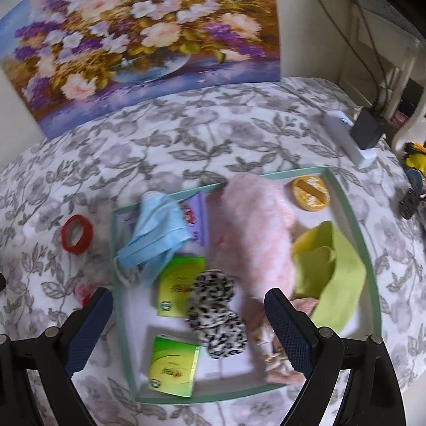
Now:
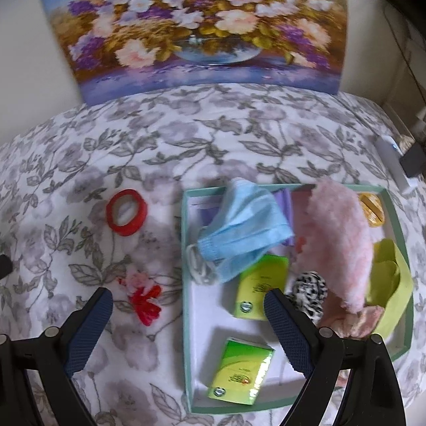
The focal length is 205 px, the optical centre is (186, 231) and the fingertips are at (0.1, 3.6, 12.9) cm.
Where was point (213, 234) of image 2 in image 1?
[126, 246]
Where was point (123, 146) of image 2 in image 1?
[72, 176]
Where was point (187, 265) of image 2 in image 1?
[116, 273]
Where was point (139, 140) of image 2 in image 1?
[84, 169]
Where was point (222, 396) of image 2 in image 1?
[158, 387]
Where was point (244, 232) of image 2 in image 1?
[148, 241]
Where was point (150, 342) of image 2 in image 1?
[103, 341]
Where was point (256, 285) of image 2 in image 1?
[173, 286]
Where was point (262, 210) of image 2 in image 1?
[163, 218]
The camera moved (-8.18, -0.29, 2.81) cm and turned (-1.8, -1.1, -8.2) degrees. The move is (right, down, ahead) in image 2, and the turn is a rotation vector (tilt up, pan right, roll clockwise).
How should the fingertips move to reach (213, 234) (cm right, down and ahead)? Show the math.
In image 1: (126, 246)
Lens distortion: small
With the camera's turn undone = (126, 246) rotated by (1.8, 1.1, 8.2) degrees = (129, 231)
Shift in x = 129 - 213 = -84 px
Pixels from centre = 129 - 186 = -57 px
Depth = (focal length * move right - pixels from centre * move ahead) / shift = (205 * (-8.18) - (-57) * 2.81) / (-84) = (-1676.9 - (-160.17)) / (-84) = -1516.73 / (-84) = 18.1 cm
Right of the camera = (x - centre x) * depth / focal length = (213 - 186) * 18.1 / 205 = 2.4 cm
Down from the camera = (y - centre y) * depth / focal length = (234 - 231) * 18.1 / 205 = 0.3 cm
From the fingertips = (right, down, depth) - fingertips = (2.4, 0.3, 18.1) - (0.1, 3.6, 12.9) = (2.3, -3.3, 5.2) cm
Would the fingertips close on that exact spot? no
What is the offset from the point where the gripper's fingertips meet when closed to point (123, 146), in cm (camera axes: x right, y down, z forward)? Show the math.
In image 1: (72, 176)
Lens distortion: too large to triangulate
Estimated depth ≈ 28.5 cm
Right of the camera ≈ -9.7 cm
Down from the camera ≈ -13.1 cm
From the fingertips = (right, down, depth) - fingertips = (-9.7, -13.1, 28.5) - (0.1, 3.6, 12.9) = (-9.8, -16.7, 15.6) cm
Would the fingertips close on that exact spot? no
